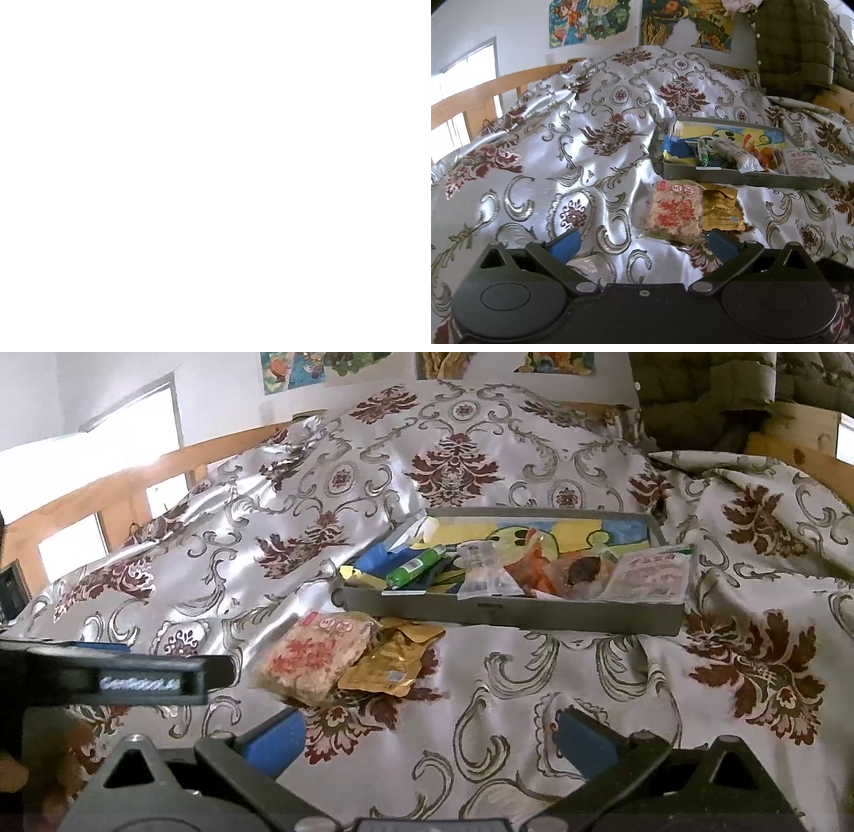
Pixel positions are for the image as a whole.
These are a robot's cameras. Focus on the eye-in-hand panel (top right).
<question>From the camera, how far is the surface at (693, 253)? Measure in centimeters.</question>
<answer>23.2 centimeters.</answer>
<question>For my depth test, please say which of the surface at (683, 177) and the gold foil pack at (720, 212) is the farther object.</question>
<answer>The surface at (683, 177).</answer>
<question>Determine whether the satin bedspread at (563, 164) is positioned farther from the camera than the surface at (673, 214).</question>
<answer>Yes.</answer>
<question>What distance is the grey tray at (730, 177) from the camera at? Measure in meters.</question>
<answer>0.330 meters.</answer>
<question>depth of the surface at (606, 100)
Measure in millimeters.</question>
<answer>553 millimeters.</answer>
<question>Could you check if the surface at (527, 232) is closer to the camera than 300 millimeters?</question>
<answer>Yes.</answer>
